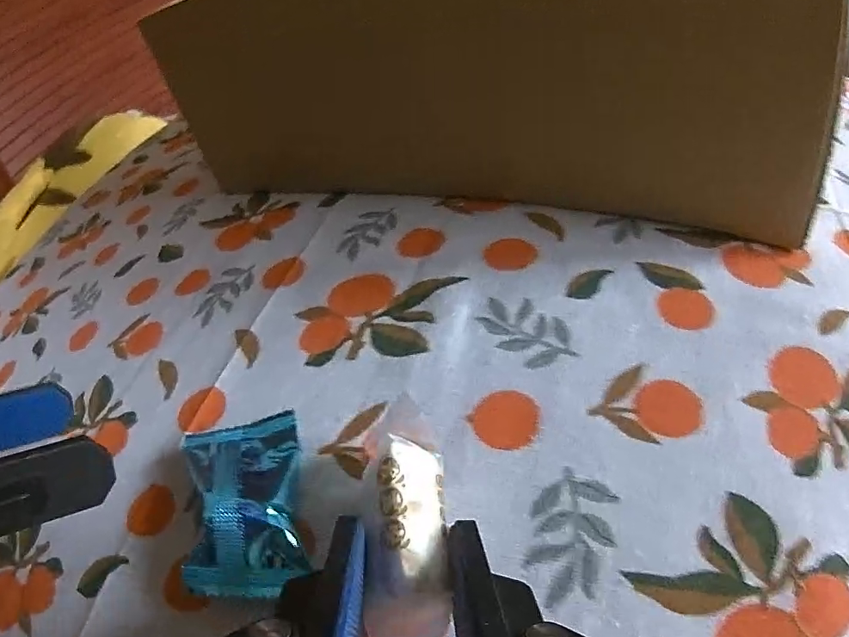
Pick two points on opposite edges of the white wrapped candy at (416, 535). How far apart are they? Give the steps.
Actual span: about 1.7 cm
Edge pixels: (367, 536), (444, 535)
Apparent span = sqrt((444 - 367)^2 + (536 - 535)^2) = 77 px
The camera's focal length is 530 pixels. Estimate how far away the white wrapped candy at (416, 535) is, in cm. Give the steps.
Depth = focal length * actual span / apparent span = 530 * 1.7 / 77 = 11.7 cm
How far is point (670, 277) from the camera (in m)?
0.170
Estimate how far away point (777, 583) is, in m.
0.103
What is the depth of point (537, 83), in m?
0.160
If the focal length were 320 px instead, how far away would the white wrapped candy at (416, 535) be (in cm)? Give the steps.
Depth = focal length * actual span / apparent span = 320 * 1.7 / 77 = 7.1 cm
